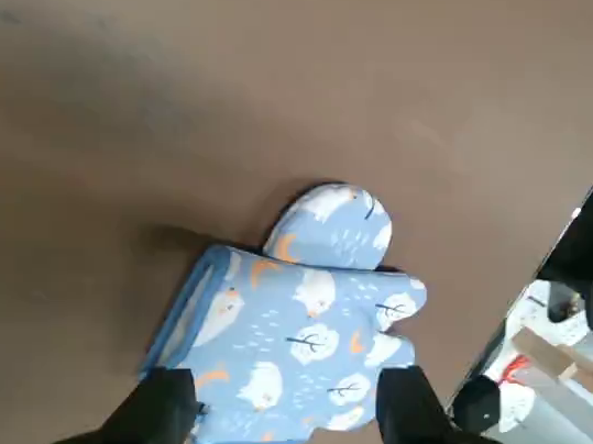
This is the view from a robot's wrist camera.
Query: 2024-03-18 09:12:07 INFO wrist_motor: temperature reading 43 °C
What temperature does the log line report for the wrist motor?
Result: The log line reports a wrist motor temperature of 43 °C.
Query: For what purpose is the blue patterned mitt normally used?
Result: Protecting hands from heat
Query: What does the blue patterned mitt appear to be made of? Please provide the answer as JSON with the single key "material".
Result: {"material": "fabric"}
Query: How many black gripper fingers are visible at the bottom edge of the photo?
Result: Two gripper fingers
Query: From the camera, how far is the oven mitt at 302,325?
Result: approximately 329 millimeters
